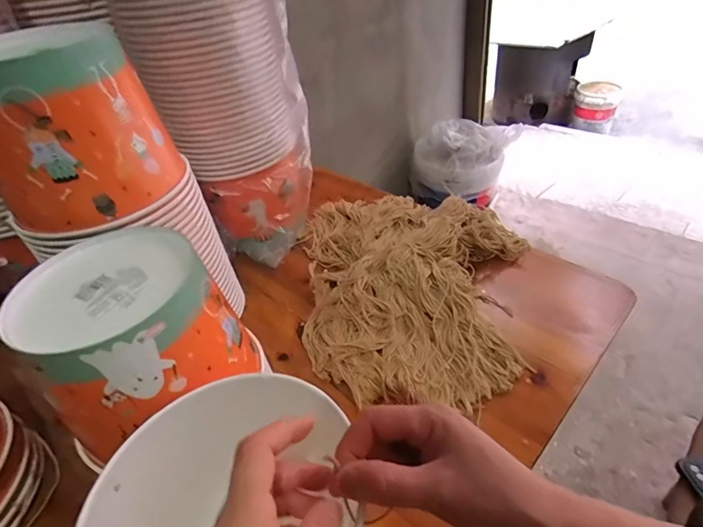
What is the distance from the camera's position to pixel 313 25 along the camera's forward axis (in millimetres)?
1194

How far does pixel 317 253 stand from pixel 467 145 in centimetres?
93.5

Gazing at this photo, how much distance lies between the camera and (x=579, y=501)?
24.2cm

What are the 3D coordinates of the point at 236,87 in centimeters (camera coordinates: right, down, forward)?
(-13.2, -20.4, 50.5)

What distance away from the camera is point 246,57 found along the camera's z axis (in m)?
0.49

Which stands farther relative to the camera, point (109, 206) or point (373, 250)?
point (373, 250)

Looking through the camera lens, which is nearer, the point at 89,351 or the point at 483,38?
the point at 89,351

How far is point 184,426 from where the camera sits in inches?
12.10

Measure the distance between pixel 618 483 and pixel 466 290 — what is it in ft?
2.72

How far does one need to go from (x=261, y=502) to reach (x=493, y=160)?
4.490 ft

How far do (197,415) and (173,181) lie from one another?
0.23 m

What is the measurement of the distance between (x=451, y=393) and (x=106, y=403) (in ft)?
0.94

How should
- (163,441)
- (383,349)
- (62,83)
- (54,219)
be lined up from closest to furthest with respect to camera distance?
(163,441) → (62,83) → (54,219) → (383,349)

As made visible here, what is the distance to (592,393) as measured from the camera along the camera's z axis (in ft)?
3.61

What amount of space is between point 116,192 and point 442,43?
1.44m

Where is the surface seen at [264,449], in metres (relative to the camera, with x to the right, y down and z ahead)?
(-0.044, 0.094, 0.221)

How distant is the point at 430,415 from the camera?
0.25 m

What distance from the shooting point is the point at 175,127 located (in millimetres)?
527

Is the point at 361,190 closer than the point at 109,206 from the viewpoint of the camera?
No

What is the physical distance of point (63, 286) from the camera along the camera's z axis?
13.16 inches

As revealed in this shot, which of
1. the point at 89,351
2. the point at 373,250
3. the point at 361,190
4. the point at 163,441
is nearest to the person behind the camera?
the point at 89,351

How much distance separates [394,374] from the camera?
43.4cm

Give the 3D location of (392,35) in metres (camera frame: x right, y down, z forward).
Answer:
(0.130, -0.715, 1.345)
